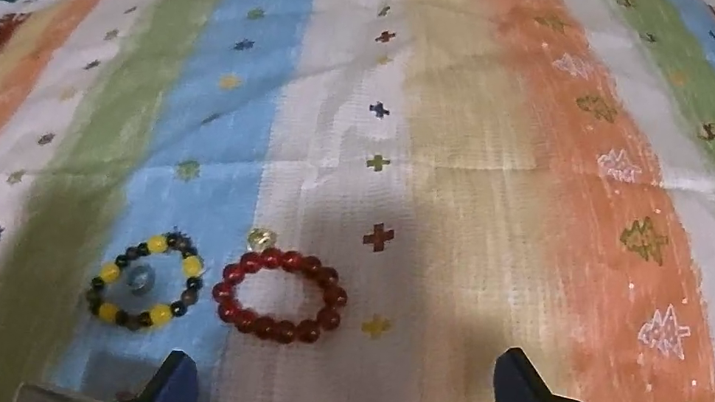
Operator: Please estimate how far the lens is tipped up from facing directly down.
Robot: 38 degrees
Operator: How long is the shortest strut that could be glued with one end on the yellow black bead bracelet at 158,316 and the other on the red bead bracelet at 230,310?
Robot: 1.0 cm
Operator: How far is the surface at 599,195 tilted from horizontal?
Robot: 0 degrees
